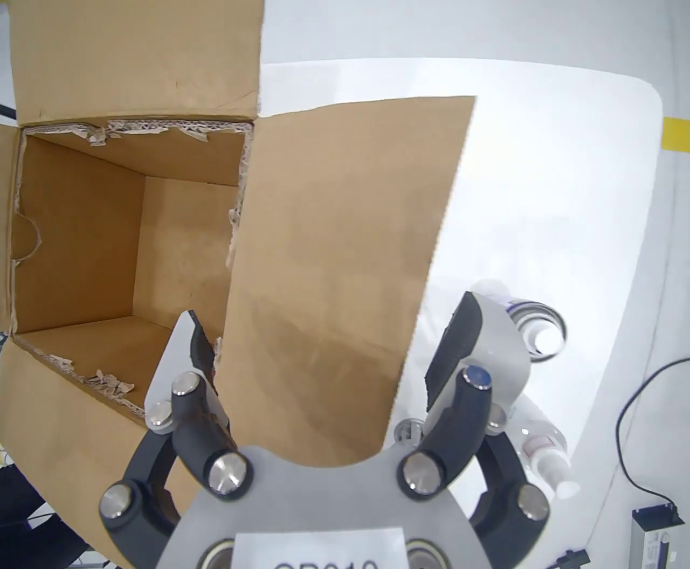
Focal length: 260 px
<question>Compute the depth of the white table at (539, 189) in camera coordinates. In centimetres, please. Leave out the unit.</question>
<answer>24.3</answer>
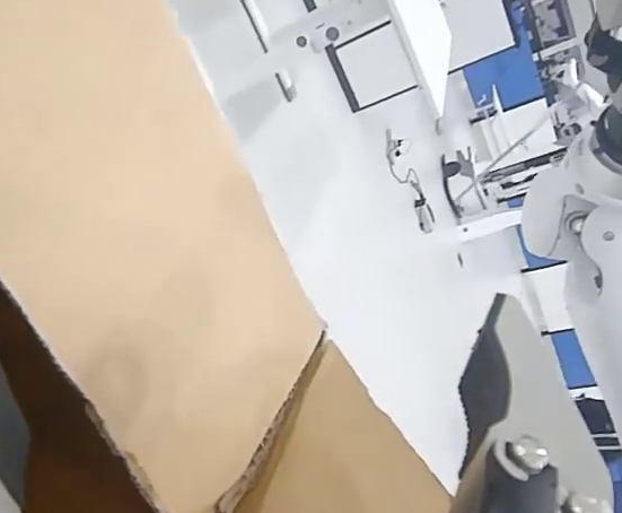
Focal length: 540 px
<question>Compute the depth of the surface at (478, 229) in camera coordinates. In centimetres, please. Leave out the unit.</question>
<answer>466.6</answer>
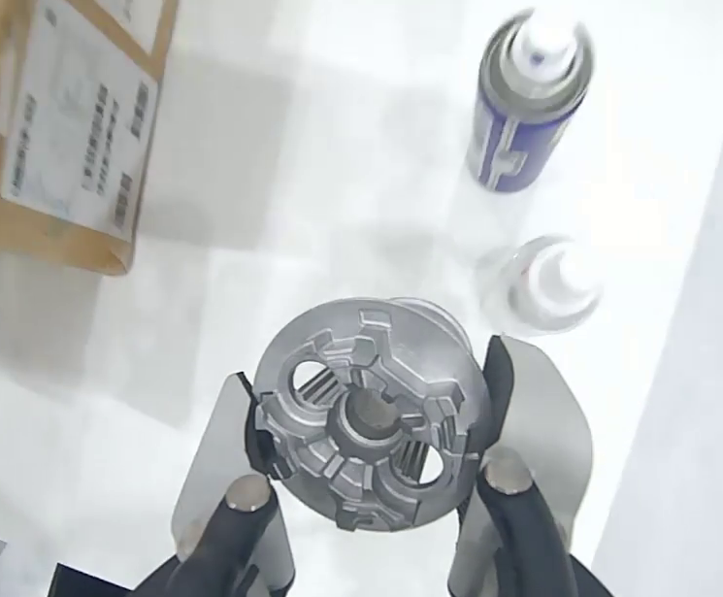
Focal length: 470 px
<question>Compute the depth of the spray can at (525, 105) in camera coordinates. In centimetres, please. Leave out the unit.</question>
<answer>18.5</answer>
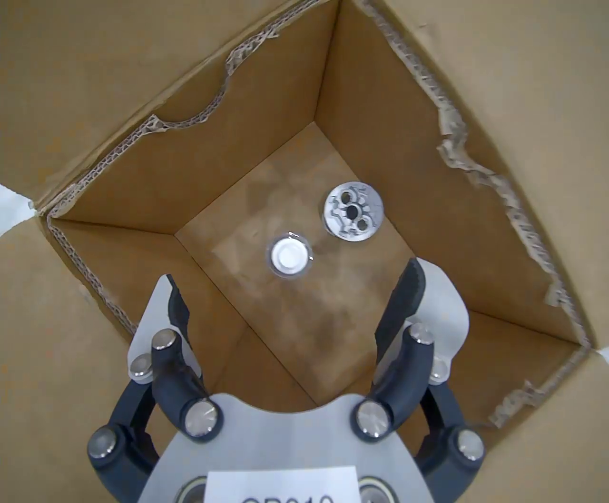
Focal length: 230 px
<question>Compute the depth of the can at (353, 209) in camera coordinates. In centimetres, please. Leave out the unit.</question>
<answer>26.4</answer>
